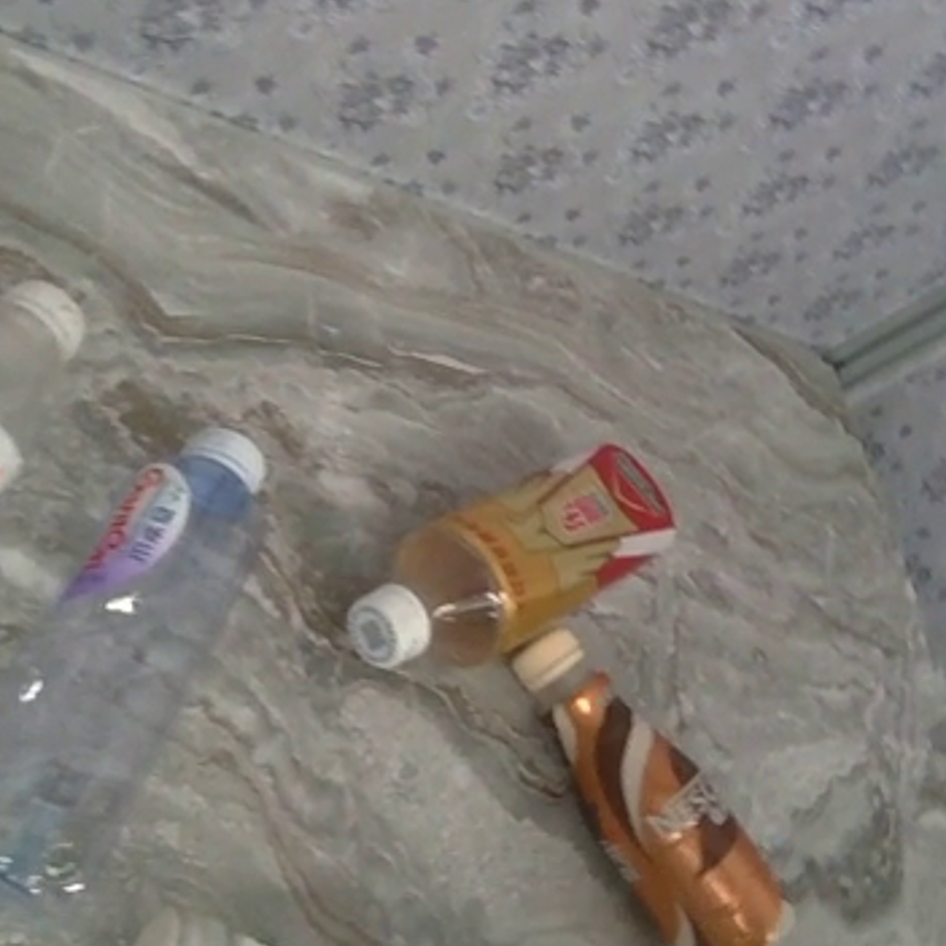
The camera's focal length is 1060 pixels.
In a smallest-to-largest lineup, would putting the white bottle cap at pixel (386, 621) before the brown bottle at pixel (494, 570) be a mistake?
No

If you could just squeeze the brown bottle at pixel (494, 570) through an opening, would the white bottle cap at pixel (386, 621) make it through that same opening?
Yes

